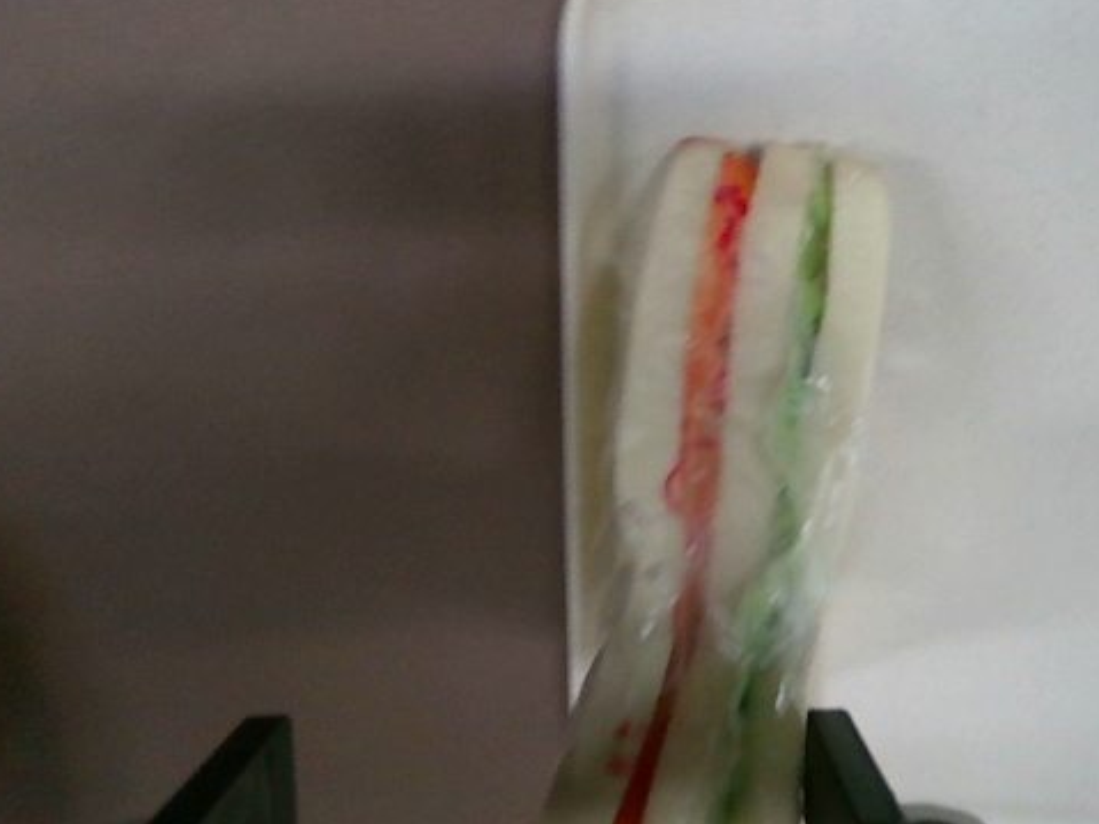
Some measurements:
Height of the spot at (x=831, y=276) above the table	68 mm
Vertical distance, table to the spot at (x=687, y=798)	102 mm
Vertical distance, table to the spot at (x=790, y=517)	84 mm
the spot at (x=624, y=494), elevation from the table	82 mm
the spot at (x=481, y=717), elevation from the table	0 mm
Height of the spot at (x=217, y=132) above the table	0 mm
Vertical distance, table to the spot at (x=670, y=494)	82 mm
